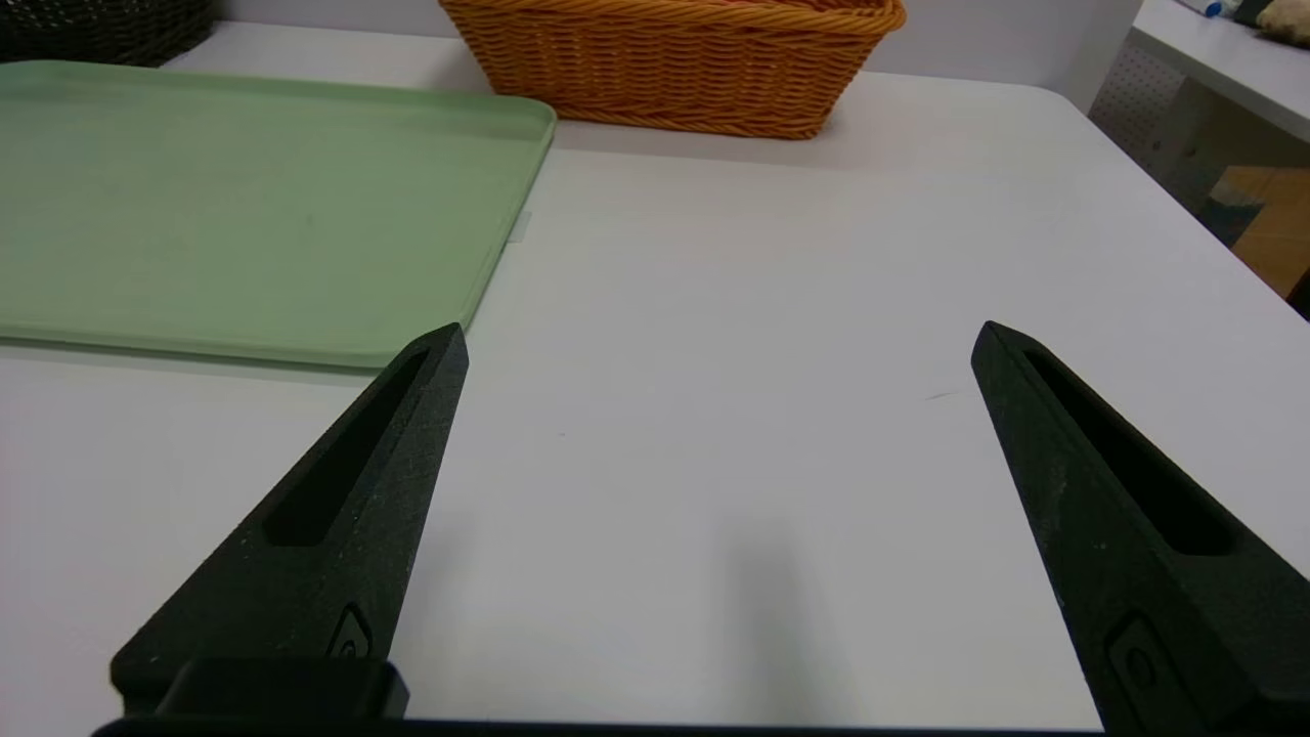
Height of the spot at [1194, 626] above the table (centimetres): 12.6
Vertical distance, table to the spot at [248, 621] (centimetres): 12.4
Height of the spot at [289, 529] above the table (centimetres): 11.8
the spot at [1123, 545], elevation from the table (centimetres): 12.2
